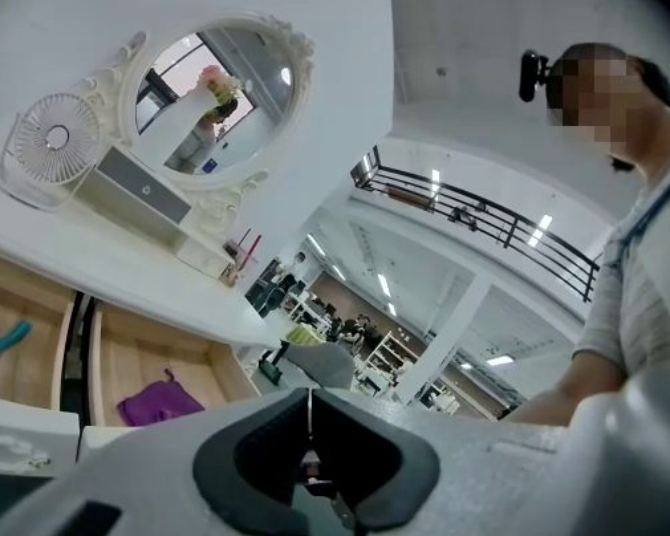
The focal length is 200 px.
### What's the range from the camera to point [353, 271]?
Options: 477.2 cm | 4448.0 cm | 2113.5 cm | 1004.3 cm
477.2 cm

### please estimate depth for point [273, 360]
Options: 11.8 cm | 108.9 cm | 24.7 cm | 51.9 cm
108.9 cm

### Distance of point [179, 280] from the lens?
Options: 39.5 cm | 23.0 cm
39.5 cm

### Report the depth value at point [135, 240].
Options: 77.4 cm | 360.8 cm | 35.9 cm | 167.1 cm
35.9 cm

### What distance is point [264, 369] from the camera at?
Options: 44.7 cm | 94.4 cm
94.4 cm

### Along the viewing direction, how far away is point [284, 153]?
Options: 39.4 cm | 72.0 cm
72.0 cm

